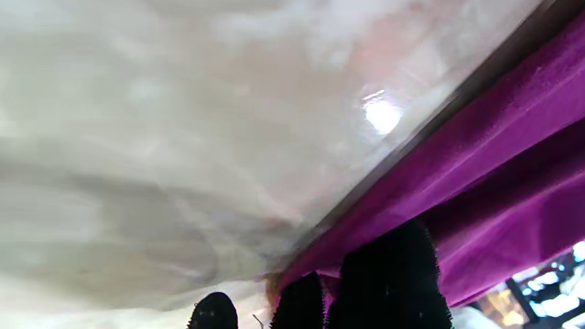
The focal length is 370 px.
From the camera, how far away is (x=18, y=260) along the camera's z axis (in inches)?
3.22

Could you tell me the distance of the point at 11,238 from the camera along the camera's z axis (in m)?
0.075

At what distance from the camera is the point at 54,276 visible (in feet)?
0.300

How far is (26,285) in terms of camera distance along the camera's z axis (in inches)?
3.57

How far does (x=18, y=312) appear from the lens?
0.329 feet

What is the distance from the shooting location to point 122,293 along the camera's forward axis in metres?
0.112

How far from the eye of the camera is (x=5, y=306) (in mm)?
96
